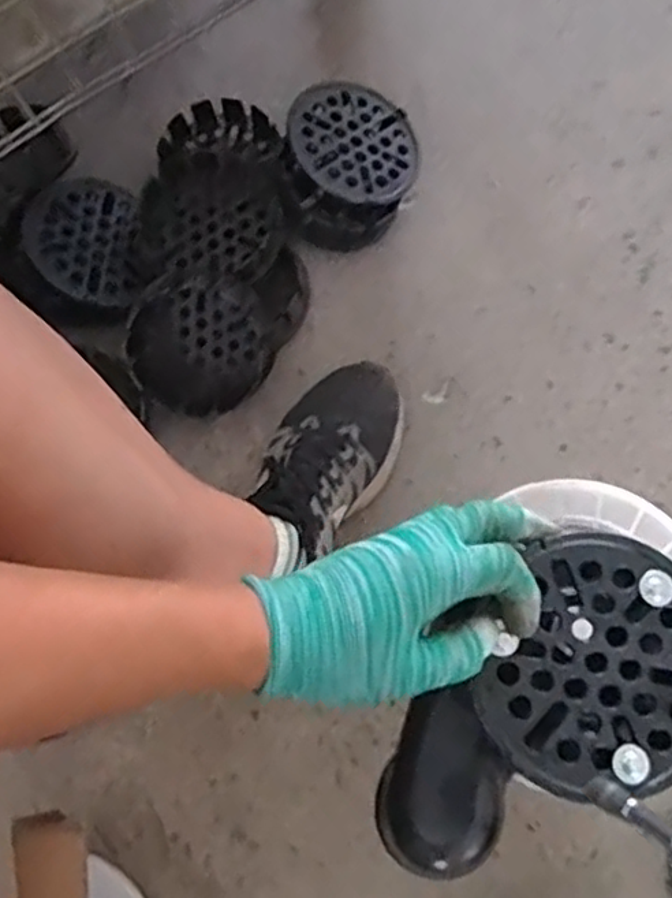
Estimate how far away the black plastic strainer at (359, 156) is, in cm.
79.1
